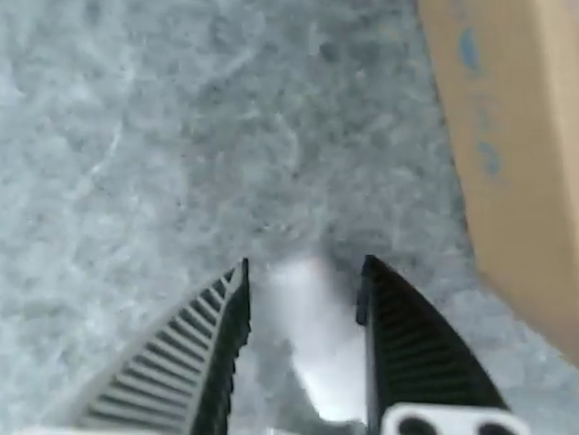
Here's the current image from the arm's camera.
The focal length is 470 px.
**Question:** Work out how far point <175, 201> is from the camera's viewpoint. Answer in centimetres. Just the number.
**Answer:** 13.2

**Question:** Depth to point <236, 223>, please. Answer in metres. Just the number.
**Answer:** 0.133

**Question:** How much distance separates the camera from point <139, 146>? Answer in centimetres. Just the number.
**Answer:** 13.0

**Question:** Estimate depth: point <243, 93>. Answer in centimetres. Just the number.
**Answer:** 12.7

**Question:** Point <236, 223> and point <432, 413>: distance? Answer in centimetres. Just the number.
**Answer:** 7.5

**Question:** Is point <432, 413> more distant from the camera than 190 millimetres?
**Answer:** no

